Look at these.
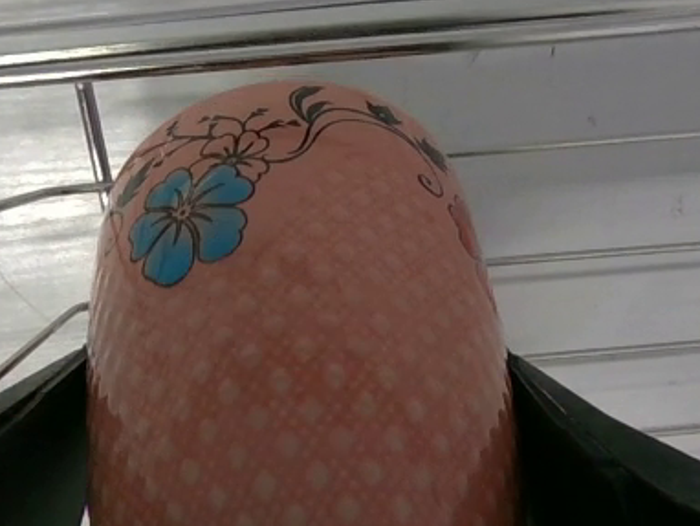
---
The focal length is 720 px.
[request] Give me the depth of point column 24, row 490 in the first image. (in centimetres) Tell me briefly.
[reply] About 10.7cm from the camera.
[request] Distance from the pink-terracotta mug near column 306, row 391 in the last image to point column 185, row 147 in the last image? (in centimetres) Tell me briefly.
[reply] The distance is about 5.2cm.
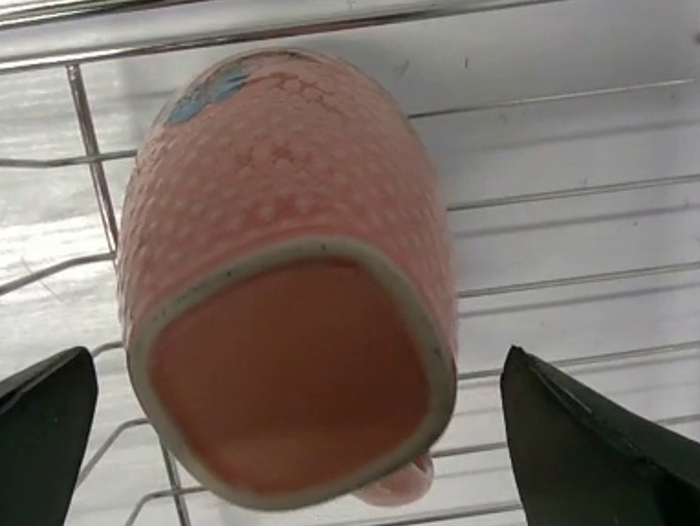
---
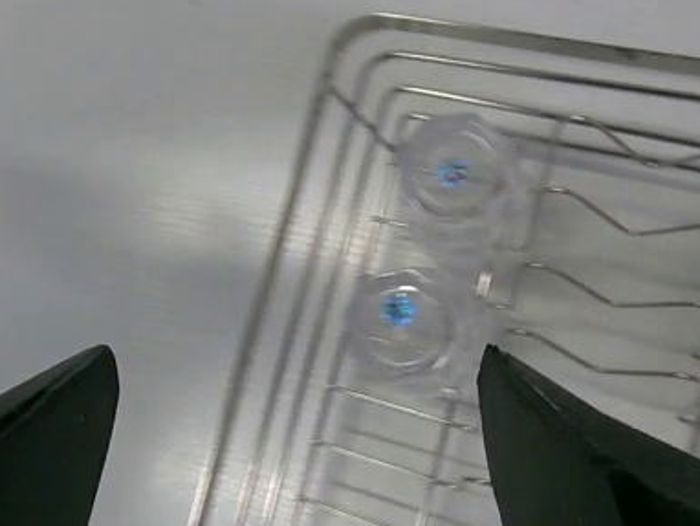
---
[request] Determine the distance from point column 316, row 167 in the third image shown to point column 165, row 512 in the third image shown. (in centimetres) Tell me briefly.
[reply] About 21.1cm.
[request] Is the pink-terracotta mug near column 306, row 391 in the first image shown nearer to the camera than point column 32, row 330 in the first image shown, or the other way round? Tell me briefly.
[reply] Closer: the pink-terracotta mug near column 306, row 391 in the first image shown
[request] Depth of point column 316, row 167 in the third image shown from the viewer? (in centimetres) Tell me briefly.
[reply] The camera is 40.5cm from point column 316, row 167 in the third image shown.
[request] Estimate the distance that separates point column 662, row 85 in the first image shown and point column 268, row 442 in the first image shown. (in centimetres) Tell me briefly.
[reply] Estimated: 15.5cm.
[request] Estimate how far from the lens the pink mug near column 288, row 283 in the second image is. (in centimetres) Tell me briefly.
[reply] It's 11.2cm away.
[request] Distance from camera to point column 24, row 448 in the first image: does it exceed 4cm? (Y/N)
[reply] Y
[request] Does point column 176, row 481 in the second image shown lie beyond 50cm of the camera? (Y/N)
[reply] N
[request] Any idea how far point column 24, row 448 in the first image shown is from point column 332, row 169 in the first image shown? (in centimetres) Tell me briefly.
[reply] Somewhere around 6.4cm.
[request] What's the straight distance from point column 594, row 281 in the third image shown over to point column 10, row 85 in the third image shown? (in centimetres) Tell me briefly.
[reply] Best guess: 37.0cm.
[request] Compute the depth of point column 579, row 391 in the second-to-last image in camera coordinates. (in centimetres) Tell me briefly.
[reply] It's about 11.9cm away.
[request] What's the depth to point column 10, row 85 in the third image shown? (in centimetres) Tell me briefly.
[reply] 44.9cm from the camera.
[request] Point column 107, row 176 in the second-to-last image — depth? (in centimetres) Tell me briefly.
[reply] Around 23.4cm.
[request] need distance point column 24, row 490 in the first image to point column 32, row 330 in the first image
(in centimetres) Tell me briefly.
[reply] My estimate is 11.2cm.
